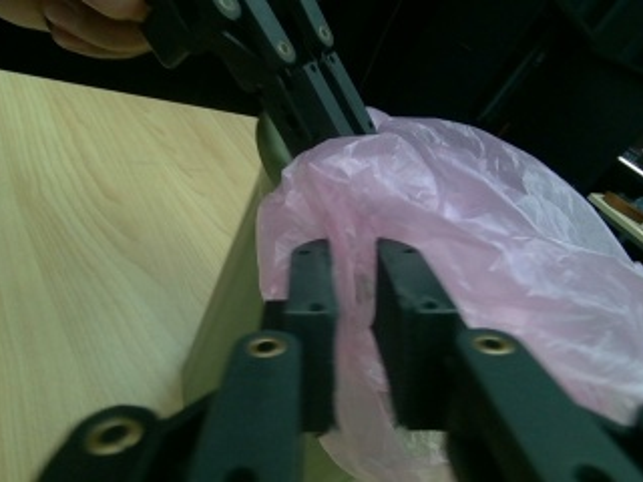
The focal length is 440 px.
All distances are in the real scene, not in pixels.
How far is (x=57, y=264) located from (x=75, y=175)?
0.384 feet

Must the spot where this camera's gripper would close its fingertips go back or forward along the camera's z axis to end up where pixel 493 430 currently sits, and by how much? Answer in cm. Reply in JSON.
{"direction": "back", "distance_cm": 5.8}

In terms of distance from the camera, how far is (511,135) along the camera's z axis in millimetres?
1917

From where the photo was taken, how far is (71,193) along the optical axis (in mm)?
383

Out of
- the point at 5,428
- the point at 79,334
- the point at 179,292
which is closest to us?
the point at 5,428

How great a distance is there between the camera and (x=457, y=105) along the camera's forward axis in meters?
1.562

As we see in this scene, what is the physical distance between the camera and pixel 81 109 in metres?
0.487

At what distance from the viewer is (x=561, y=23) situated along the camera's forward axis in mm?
1693

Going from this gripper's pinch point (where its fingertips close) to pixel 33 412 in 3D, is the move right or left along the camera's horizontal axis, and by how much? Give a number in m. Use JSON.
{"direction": "left", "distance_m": 0.169}

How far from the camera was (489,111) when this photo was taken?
77.93 inches

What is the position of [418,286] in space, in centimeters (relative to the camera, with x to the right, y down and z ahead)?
(1.8, 0.8, 8.1)

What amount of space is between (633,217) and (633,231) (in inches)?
4.31

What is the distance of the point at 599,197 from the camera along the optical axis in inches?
54.59

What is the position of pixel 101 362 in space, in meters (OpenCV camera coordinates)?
(-0.144, 0.080, 0.283)

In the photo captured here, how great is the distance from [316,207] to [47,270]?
28.7cm

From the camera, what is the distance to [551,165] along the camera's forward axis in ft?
5.522

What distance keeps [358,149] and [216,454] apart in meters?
0.094

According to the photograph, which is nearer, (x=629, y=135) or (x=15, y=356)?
(x=15, y=356)

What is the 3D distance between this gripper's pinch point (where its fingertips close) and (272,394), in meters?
0.059

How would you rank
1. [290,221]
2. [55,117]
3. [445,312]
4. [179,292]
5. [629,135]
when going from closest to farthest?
[445,312] < [290,221] < [179,292] < [55,117] < [629,135]

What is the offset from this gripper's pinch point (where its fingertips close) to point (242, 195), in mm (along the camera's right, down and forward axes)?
(-102, -60, 408)

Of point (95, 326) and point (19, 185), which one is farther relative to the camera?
point (19, 185)

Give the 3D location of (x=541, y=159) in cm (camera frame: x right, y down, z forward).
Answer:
(86.7, -32.1, 173.0)

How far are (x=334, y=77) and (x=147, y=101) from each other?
500 mm

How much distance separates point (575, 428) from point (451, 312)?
0.026m

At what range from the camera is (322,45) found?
0.157 m
